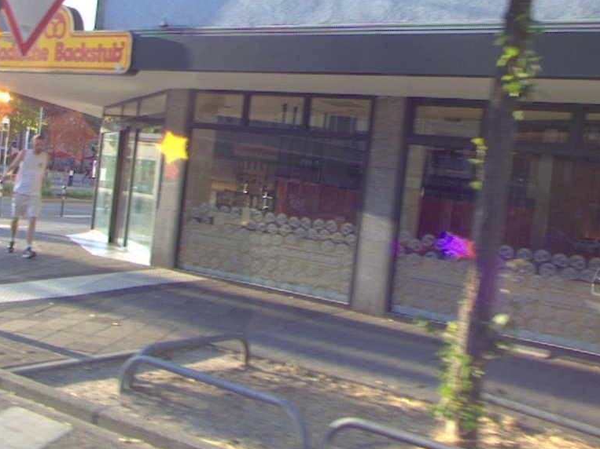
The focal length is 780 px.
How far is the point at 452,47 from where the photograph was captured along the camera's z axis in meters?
7.66

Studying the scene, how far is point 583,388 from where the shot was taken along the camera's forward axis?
24.7 ft

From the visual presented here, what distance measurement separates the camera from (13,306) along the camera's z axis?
8.19 meters

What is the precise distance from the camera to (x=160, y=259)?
11.8 metres

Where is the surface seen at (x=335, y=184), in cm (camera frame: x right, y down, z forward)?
(71, -80, 1590)

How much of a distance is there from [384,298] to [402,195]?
129 centimetres

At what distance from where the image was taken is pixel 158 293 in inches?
386

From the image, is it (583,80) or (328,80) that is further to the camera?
(328,80)

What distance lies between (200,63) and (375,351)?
13.0 ft

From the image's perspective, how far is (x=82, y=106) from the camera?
17283 mm

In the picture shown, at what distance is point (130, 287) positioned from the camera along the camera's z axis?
32.6ft

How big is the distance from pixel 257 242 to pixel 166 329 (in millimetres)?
3368

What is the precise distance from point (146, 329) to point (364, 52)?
3.57m

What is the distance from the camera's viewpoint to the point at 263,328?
27.9 ft

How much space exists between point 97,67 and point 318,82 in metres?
3.13

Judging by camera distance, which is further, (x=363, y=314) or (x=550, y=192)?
(x=550, y=192)

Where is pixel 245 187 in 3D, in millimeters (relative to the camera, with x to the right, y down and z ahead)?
(-1569, -999, 22088)

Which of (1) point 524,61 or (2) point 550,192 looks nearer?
(1) point 524,61

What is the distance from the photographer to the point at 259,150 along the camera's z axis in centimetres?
2207

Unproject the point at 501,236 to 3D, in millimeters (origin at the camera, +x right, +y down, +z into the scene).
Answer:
(1223, 69, 4756)

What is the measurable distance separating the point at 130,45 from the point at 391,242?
13.6ft

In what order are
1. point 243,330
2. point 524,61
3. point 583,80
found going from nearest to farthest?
point 524,61
point 583,80
point 243,330

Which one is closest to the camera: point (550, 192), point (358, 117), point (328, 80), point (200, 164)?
point (328, 80)
